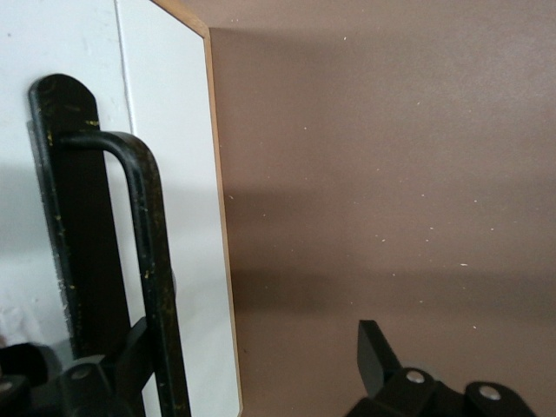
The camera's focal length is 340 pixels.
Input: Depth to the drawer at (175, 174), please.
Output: Roughly 21.1 centimeters from the viewpoint.
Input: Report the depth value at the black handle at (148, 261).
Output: The black handle at (148, 261) sits about 12.5 centimeters away.
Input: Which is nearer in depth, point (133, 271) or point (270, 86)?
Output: Point (133, 271) is closest.
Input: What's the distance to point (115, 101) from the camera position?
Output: Its depth is about 15.5 centimeters.
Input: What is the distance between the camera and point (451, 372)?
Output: I'd say 27.8 centimeters.
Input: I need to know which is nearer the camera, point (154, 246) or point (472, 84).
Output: Point (154, 246) is closer to the camera.
